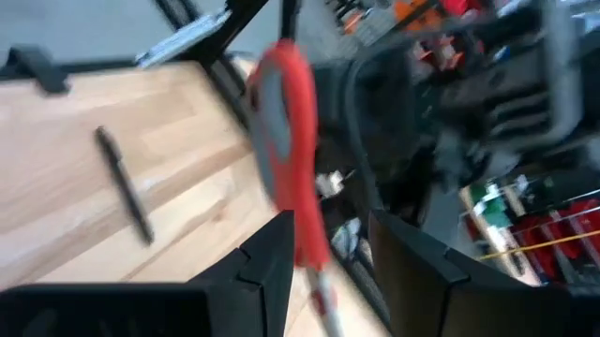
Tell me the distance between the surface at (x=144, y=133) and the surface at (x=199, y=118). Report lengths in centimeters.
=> ~10 centimeters
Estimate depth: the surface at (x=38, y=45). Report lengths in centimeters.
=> ~34 centimeters
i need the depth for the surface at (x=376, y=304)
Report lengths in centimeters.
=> ~56 centimeters
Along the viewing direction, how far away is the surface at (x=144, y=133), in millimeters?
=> ~388 millimeters
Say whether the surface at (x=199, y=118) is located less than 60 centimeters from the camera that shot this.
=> Yes
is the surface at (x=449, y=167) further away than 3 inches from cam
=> Yes
